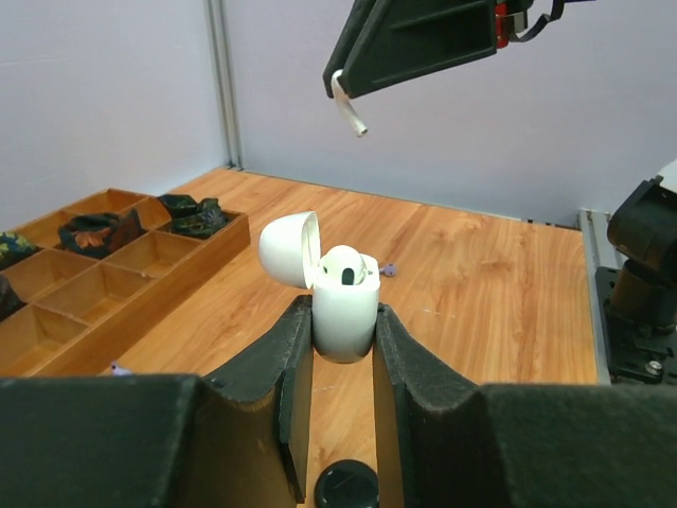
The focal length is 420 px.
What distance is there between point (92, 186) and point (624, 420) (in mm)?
771

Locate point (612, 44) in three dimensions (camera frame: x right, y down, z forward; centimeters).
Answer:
(40.2, -30.7, 59.3)

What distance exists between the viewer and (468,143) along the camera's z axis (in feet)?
2.440

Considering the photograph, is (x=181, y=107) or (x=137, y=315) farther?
(x=181, y=107)

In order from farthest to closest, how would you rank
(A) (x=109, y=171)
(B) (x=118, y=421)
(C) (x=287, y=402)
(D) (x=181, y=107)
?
(D) (x=181, y=107)
(A) (x=109, y=171)
(C) (x=287, y=402)
(B) (x=118, y=421)

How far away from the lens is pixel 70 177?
0.631 metres

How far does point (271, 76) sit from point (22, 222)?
0.510 meters

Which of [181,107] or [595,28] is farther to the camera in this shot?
[181,107]

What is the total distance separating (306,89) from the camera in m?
0.823

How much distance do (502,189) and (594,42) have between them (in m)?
0.260

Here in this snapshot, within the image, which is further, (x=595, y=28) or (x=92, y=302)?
(x=595, y=28)

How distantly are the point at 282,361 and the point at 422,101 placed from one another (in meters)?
0.733

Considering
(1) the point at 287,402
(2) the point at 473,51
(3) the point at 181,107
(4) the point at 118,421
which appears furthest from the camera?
(3) the point at 181,107

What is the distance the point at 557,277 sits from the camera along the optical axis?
533 mm

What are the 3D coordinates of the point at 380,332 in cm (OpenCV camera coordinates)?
(1.1, 2.1, 10.9)

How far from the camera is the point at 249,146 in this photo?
94.7cm

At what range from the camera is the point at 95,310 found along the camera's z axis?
0.471 metres

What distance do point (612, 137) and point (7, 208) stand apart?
2.947 ft

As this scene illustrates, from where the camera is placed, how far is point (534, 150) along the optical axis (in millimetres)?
703

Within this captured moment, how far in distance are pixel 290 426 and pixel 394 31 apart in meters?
0.179

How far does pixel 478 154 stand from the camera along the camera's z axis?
2.447ft

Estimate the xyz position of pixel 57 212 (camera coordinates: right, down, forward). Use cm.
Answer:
(-39.8, -5.9, 58.8)

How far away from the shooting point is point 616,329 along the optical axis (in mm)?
434
